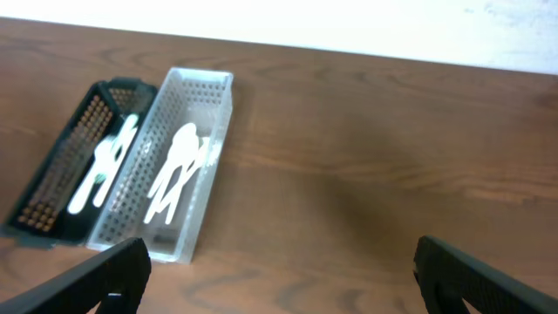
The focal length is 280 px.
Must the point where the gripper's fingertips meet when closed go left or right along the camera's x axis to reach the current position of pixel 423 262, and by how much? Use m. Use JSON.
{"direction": "right", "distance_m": 0.048}

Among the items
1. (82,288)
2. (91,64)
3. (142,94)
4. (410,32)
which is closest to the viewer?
(82,288)

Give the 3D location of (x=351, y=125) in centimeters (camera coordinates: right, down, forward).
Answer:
(15.3, -6.2, 57.5)

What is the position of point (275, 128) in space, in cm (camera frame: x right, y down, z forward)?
(-0.3, -5.5, 57.1)

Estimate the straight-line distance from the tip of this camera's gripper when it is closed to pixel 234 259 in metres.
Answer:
0.37

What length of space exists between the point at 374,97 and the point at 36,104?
735mm

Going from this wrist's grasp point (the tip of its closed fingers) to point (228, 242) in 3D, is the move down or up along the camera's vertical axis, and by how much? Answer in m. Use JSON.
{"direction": "down", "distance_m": 0.104}

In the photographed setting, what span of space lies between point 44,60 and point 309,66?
0.64 meters

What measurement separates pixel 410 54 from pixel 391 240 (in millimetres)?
452

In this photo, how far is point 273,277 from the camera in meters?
0.43

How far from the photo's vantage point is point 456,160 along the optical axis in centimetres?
52.9

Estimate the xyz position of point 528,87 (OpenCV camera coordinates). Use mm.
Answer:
(562, -152, 624)

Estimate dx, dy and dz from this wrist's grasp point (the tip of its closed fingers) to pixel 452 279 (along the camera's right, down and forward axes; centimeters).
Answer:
(4.8, -0.1, -1.8)

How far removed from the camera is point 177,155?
0.53 m

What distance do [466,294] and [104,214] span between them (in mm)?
429

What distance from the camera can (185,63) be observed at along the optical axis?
0.67 m

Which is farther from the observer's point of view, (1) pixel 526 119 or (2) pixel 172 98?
(1) pixel 526 119

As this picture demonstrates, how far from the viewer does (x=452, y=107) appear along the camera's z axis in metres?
0.60

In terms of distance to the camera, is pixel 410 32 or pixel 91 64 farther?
pixel 91 64

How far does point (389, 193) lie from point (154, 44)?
0.65 m

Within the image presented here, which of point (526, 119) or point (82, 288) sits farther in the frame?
point (526, 119)

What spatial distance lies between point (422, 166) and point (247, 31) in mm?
497

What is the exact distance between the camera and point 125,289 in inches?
3.27

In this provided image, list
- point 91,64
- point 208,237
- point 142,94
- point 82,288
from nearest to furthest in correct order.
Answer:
point 82,288
point 208,237
point 142,94
point 91,64

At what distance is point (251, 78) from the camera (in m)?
0.65

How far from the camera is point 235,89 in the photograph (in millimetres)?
628

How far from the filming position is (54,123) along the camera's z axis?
581 millimetres
